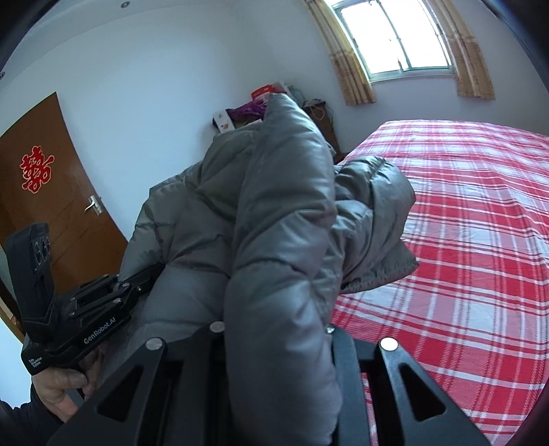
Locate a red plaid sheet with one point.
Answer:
[473,219]

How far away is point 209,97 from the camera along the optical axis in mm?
1658

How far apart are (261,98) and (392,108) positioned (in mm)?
1315

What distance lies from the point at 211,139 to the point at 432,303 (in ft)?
6.521

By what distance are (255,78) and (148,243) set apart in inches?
98.93

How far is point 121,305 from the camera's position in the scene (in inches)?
4.52

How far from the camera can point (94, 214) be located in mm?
1122

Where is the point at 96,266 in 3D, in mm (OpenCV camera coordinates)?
(-1253, 240, 1151)

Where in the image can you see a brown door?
(45, 191)

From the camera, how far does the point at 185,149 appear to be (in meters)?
1.629

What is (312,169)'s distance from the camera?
0.087 meters

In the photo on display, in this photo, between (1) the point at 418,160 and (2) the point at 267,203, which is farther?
(1) the point at 418,160

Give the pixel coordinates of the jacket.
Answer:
(274, 219)

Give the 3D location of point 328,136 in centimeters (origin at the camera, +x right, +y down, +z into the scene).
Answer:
(65.3, -104.3, 203.7)

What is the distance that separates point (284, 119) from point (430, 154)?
2.214ft

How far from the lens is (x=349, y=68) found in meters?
1.436

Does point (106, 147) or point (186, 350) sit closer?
point (186, 350)

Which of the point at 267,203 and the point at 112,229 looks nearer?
the point at 267,203

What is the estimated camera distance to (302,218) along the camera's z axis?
0.081 metres

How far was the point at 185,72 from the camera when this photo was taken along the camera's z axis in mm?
1432
